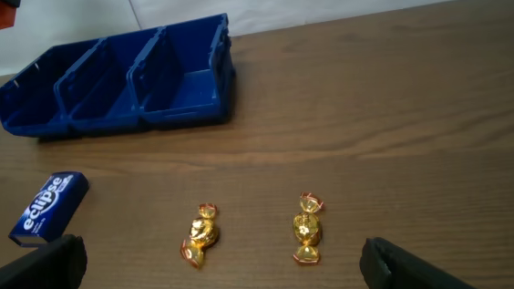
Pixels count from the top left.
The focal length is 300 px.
Jaw opening for the blue box at pixel [42, 222]? -> approx. 4.2 centimeters
Report the point-to-point distance between the blue tray at pixel [148, 77] and the blue box at pixel [42, 222]. -> approx. 19.8 centimeters
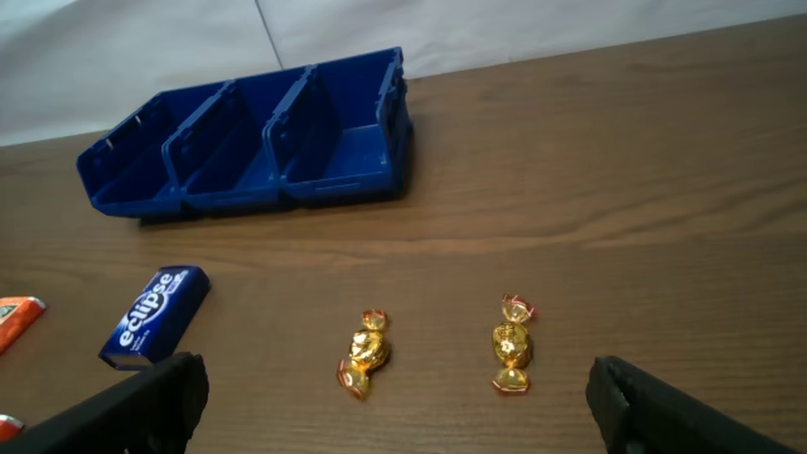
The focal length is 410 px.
Report the point-to-point distance between the blue box at pixel [144, 339] and the orange pack at pixel [20, 308]. -> approx. 16.3 centimeters
